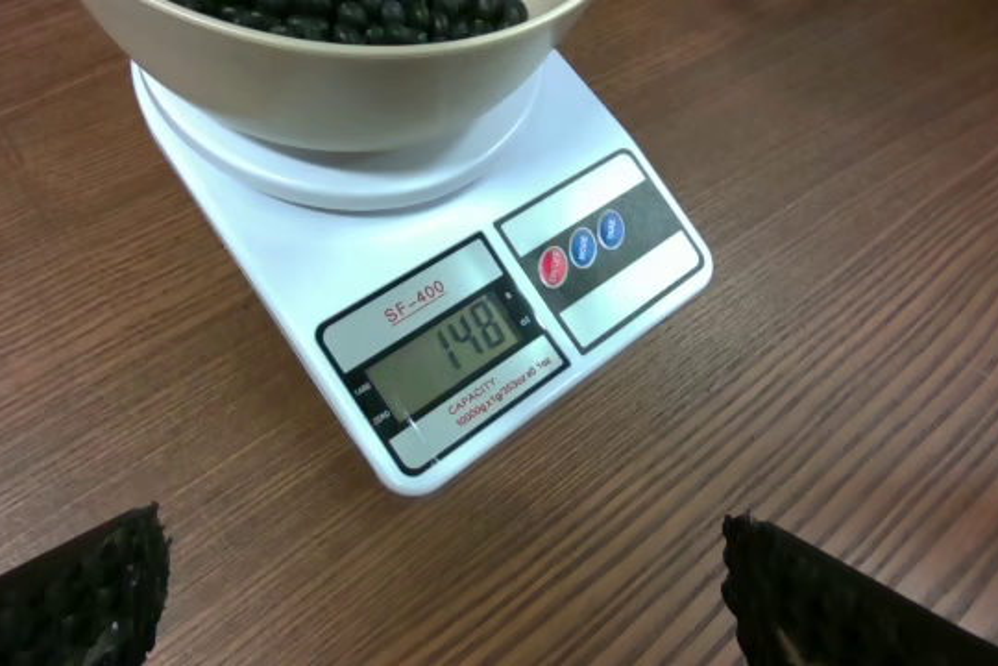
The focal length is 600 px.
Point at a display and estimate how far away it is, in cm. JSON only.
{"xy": [455, 345], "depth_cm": 19.8}
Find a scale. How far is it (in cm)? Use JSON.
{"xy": [464, 261], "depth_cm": 20.5}
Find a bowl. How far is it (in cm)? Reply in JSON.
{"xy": [316, 95], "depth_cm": 13.8}
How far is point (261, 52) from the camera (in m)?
0.123
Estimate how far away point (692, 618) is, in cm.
20.6
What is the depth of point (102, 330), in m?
0.197
